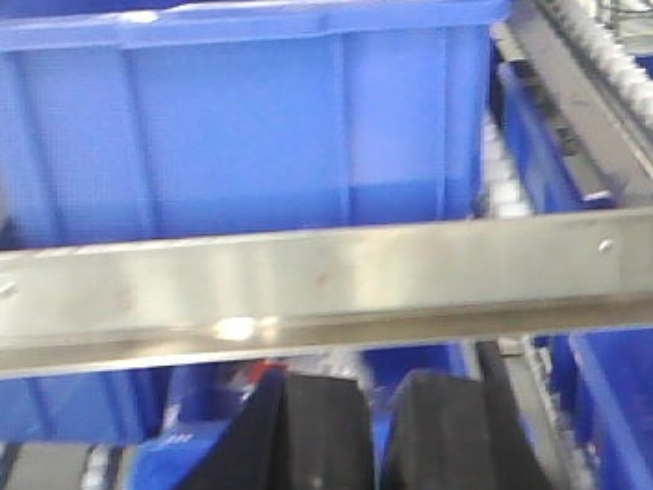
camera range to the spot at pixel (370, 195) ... 652 mm
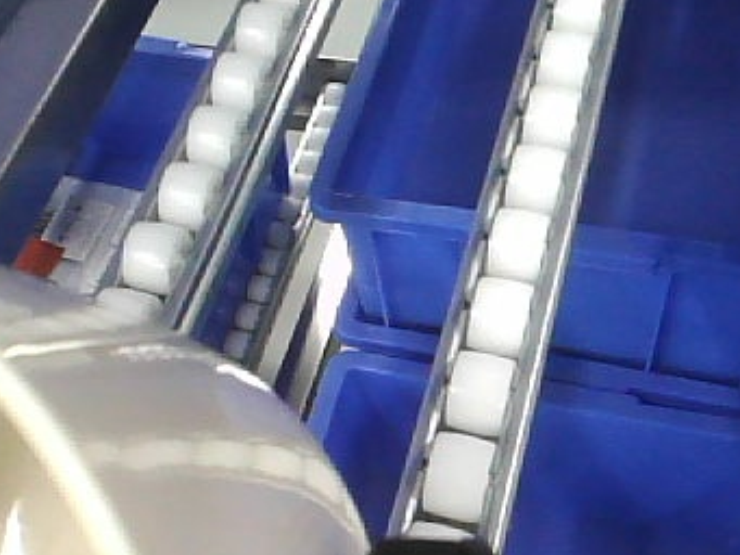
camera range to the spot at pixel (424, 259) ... 767 mm
